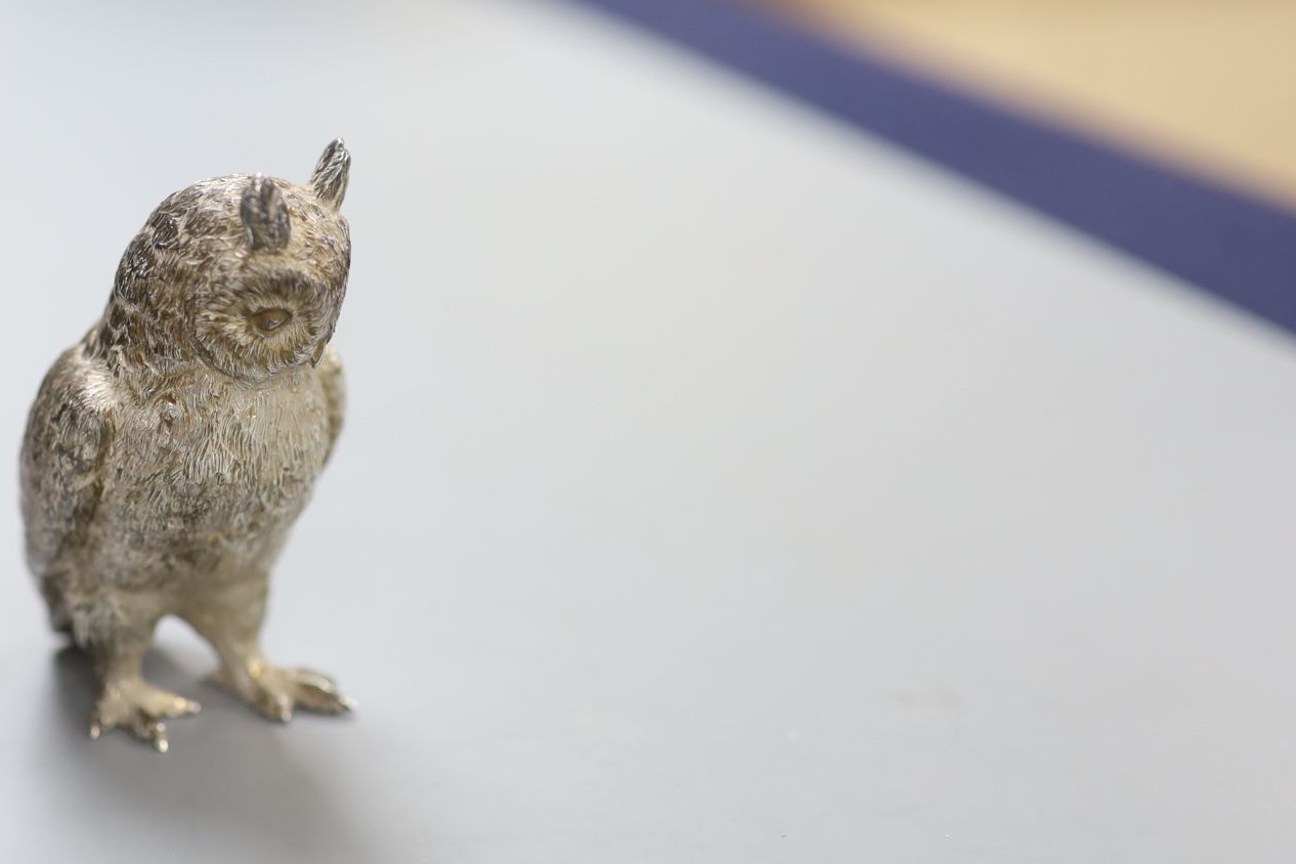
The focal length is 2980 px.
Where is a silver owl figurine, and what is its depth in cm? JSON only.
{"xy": [193, 439], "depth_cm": 40.3}
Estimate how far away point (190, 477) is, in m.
0.404
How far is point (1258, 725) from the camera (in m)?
0.434
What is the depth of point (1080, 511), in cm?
50.2
